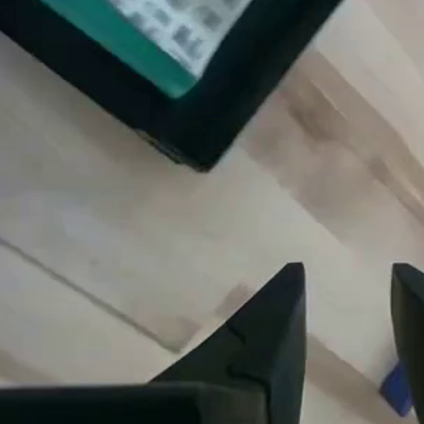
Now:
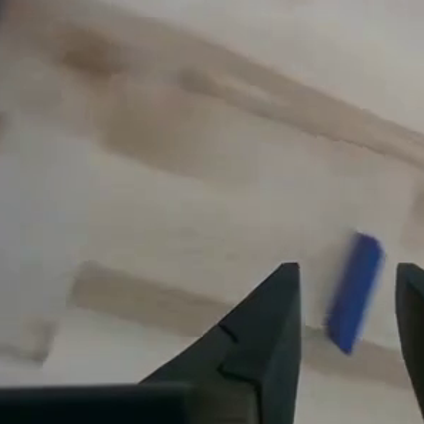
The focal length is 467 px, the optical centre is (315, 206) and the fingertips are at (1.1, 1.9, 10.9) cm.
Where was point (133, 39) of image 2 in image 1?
[350, 114]
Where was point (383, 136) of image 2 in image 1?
out of view
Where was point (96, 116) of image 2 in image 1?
[302, 170]
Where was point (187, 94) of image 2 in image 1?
[369, 177]
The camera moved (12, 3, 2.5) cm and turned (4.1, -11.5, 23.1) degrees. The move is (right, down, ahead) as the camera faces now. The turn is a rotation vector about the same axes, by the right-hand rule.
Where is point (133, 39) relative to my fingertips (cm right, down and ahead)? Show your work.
In image 1: (350, 114)
Lens distortion: small
Without the rotation = (350, 114) rotated by (-4.1, 11.5, -23.1) degrees = (410, 120)
Shift in x = 410 - 133 = 277 px
Pixels from centre = 410 - 315 = 95 px
Depth = (focal length * move right - pixels from centre * move ahead) / shift = (467 * 12 - 95 * 2.5) / 277 = (5604 - 237.5) / 277 = 5366.5 / 277 = 19.4 cm
Right of the camera = (x - centre x) * depth / focal length = (133 - 315) * 19.4 / 467 = -7.6 cm
Down from the camera = (y - centre y) * depth / focal length = (39 - 206) * 19.4 / 467 = -6.9 cm
Offset = (right, down, depth) - fingertips = (-7.6, -6.9, 19.4) - (1.1, 1.9, 10.9) = (-8.7, -8.8, 8.5) cm
Would closing now pinch that exact spot? no
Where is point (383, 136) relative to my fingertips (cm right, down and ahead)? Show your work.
In image 1: out of view, so can't triangulate
Depth ~ 21.6 cm
Right of the camera = (x - centre x) * depth / focal length = (383 - 315) * 21.6 / 467 = 3.1 cm
Down from the camera = (y - centre y) * depth / focal length = (136 - 206) * 21.6 / 467 = -3.2 cm
Offset = (right, down, depth) - fingertips = (3.1, -3.2, 21.6) - (1.1, 1.9, 10.9) = (2.0, -5.1, 10.7) cm
Would closing now pinch that exact spot? no
